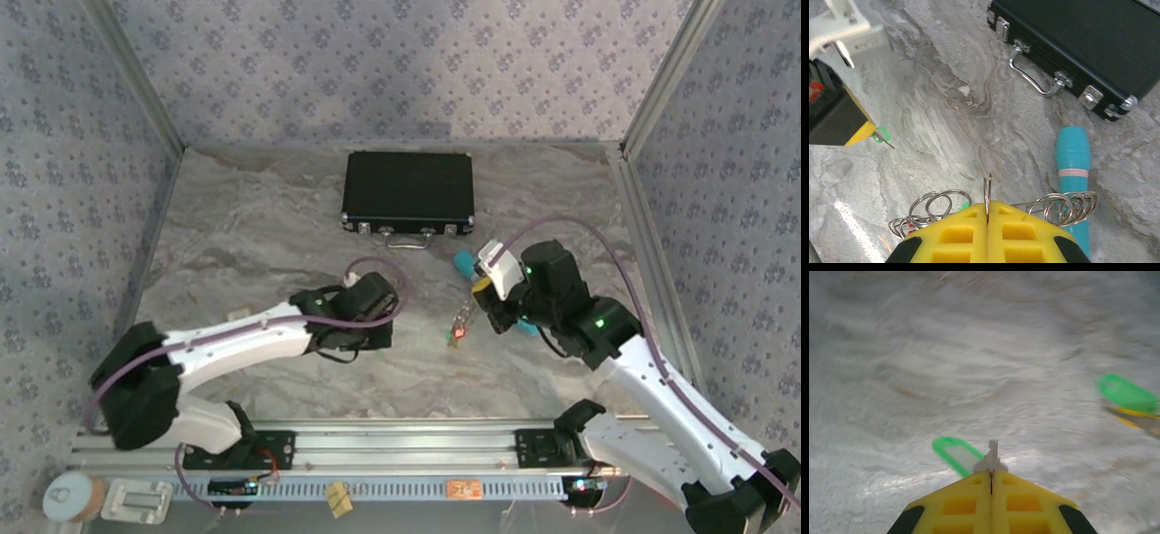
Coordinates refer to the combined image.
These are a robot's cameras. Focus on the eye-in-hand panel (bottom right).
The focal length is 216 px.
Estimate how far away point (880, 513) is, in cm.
15.0
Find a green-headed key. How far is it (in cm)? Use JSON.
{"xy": [960, 457], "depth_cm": 16.2}
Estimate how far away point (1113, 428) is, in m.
0.204
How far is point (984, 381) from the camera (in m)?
0.162
